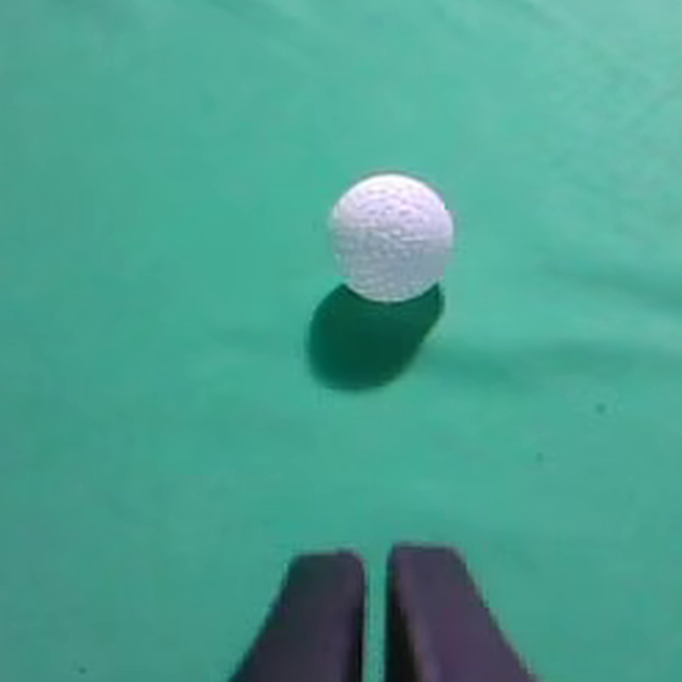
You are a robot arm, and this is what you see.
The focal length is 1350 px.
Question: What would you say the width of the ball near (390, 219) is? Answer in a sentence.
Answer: The estimated width of the ball near (390, 219) is 1.4 in.

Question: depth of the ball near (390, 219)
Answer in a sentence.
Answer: The ball near (390, 219) appears at a camera distance of 14.9 in.

